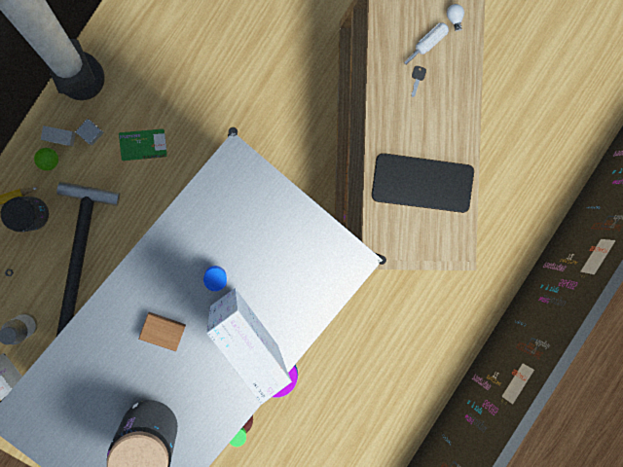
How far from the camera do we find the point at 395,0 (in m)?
1.096

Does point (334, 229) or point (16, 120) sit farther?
point (16, 120)

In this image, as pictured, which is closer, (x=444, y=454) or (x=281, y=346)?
(x=281, y=346)

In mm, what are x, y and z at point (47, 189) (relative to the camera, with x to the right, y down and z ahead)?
(-498, -83, 1330)

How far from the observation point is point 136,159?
4.415ft

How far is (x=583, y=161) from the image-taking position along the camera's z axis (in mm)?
1454

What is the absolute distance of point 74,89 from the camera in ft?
4.053

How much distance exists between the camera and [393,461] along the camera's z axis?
4.710 ft

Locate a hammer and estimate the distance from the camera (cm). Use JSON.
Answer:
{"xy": [80, 240], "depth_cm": 131.7}

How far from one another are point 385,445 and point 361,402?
103mm

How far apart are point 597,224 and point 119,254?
2.962 feet

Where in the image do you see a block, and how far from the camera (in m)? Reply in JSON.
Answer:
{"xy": [162, 332], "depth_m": 0.812}

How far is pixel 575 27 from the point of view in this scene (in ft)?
4.720

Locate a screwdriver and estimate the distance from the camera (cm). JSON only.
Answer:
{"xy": [429, 41], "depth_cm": 108.6}

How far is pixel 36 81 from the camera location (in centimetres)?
189.3

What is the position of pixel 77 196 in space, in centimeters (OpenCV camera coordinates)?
(-43.6, -7.0, 131.3)

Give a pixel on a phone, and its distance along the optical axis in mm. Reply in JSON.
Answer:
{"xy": [422, 183], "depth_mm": 1107}

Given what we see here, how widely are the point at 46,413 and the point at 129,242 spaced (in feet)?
1.865

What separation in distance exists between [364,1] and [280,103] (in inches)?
10.89

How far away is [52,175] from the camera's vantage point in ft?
4.362

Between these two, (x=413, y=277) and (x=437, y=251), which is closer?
(x=437, y=251)
